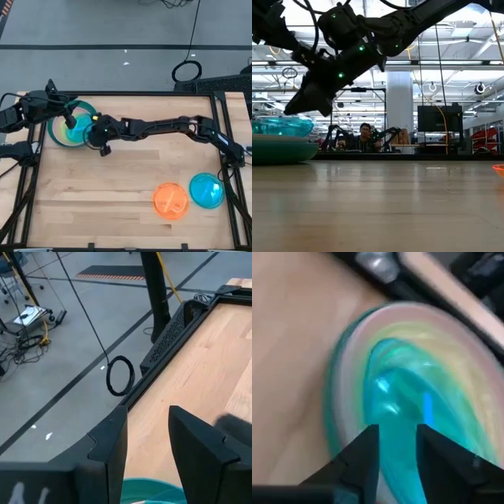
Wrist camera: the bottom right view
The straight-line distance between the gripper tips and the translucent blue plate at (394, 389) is 0.088 metres.
